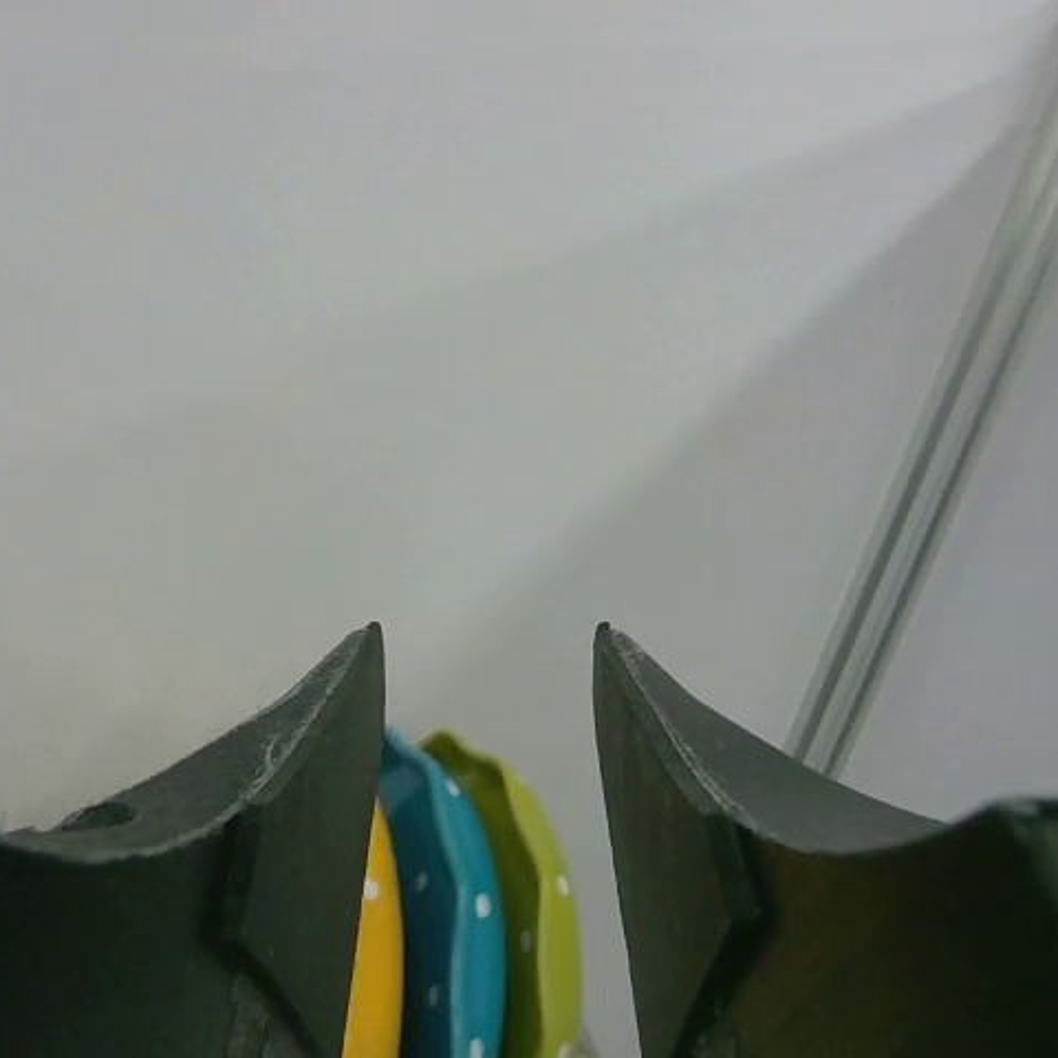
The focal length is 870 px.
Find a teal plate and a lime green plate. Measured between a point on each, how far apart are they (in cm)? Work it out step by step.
Teal plate: pixel (455, 935), depth ≈ 27.3 cm
Lime green plate: pixel (538, 909), depth ≈ 28.8 cm
Difference across the image ≈ 2.7 cm
Depth difference = 28.8 - 27.3 = 1.5 cm
Straight-line distance = sqrt(difference across the image^2 + depth difference^2) = sqrt(2.7^2 + 1.5^2) = 3.1 cm
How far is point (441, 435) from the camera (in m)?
0.417
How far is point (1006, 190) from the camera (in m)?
0.498
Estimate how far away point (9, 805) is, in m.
0.391
